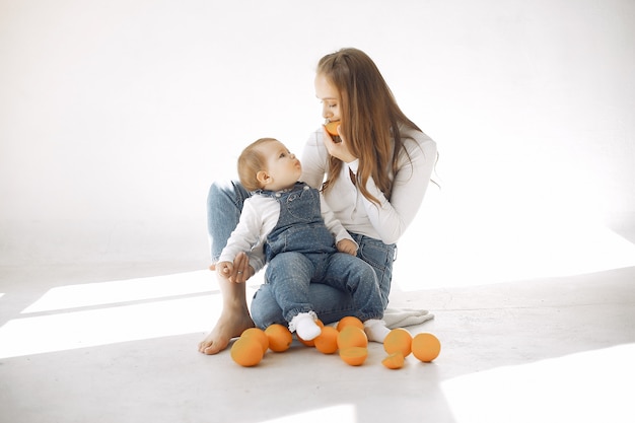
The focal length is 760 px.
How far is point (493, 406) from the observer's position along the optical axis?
171cm

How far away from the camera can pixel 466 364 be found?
79.1 inches

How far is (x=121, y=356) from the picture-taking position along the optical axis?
7.18ft

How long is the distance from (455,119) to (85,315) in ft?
7.58

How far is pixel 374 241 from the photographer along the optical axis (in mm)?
2438

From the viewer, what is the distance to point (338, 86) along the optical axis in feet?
7.75

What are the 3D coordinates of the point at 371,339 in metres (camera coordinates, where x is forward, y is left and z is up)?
(2.27, -0.16, -0.38)

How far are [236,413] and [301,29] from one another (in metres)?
2.76

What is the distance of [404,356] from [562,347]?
0.47 metres

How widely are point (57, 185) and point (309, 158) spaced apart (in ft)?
6.60

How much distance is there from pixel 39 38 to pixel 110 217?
1.00 metres

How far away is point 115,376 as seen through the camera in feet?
6.56

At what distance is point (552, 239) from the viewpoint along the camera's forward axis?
4074 mm

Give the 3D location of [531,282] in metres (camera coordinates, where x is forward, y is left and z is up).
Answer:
(3.09, -0.87, -0.29)

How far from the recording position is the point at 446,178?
422 cm

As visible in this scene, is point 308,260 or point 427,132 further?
point 427,132

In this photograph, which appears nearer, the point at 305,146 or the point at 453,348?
the point at 453,348

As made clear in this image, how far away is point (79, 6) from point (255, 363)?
8.70ft

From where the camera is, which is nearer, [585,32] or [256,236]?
[256,236]

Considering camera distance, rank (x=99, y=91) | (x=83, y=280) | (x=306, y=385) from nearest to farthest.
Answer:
(x=306, y=385)
(x=83, y=280)
(x=99, y=91)

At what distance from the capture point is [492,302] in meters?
2.75

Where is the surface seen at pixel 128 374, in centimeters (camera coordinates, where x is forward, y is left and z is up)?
(202, 50, -43)

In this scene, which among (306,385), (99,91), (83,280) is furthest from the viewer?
(99,91)
